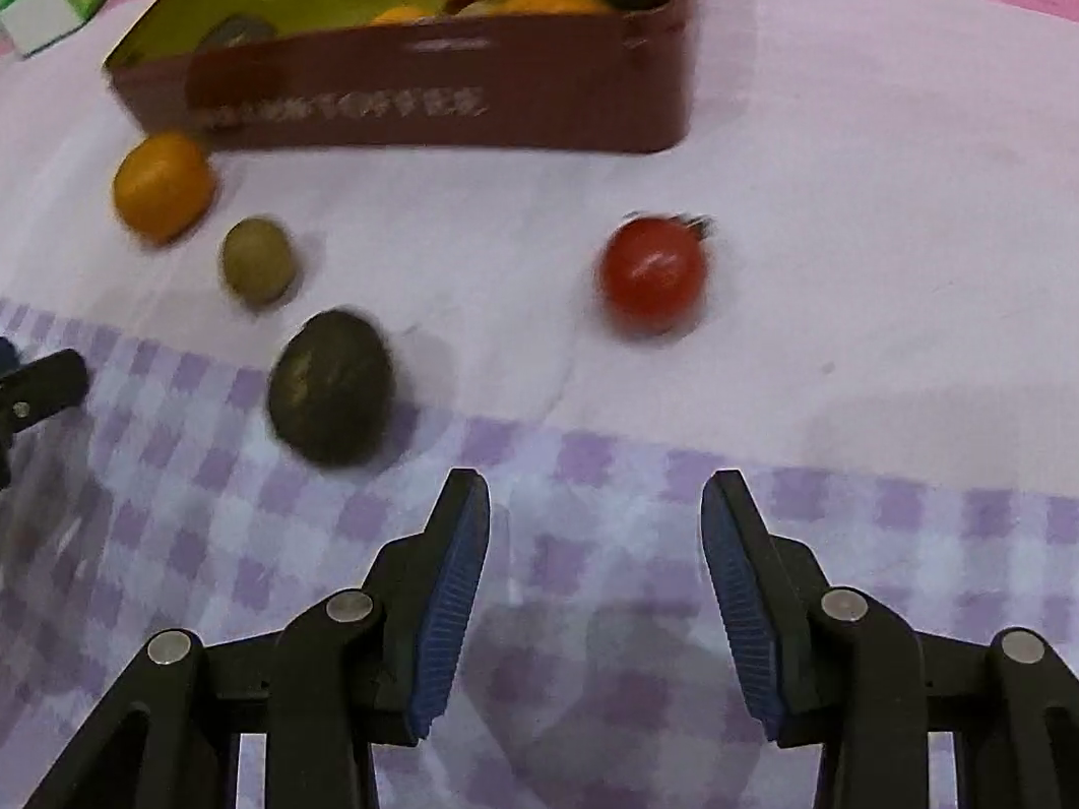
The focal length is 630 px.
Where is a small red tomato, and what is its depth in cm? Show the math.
Location: (650, 271)
Opposite edges: (652, 216), (652, 333)
Size in pixels = 333 - 216 = 117 px
True size ≈ 2.7 cm
Depth = focal length * true size / size in pixels = 630 * 2.7 / 117 = 14.5 cm
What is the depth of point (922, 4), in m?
0.23
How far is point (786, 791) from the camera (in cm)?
10.3
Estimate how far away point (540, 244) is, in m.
0.17
